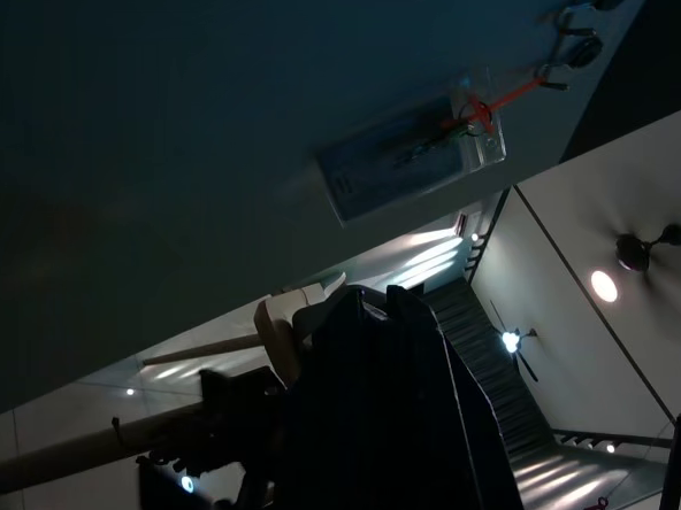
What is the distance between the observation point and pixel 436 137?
0.269 metres

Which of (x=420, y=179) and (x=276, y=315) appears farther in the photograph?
(x=276, y=315)

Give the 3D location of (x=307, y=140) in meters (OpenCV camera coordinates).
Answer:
(-0.018, -0.064, 0.255)

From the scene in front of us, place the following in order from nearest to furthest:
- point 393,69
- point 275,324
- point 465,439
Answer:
point 465,439
point 393,69
point 275,324

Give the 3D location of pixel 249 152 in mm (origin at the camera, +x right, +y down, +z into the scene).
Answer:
(-49, -55, 244)

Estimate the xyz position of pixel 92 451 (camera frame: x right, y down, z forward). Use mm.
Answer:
(-449, 358, 828)

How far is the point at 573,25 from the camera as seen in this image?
0.257 metres

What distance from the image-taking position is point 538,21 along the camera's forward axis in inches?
9.60

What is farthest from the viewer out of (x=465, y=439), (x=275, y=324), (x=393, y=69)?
(x=275, y=324)

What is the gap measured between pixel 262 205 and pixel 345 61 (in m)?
0.113

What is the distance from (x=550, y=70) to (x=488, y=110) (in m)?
0.061

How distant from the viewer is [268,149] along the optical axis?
0.248 metres

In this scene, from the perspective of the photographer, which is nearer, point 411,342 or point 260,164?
point 411,342

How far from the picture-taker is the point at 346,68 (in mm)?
217

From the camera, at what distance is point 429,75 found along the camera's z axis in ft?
0.810

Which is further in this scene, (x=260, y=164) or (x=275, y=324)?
(x=275, y=324)

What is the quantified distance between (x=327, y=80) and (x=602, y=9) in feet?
0.526

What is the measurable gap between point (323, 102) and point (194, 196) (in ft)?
0.298

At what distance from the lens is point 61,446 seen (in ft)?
2.791

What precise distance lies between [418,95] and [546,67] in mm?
92

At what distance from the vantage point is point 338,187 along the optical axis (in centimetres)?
28.2

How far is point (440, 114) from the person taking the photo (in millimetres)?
266
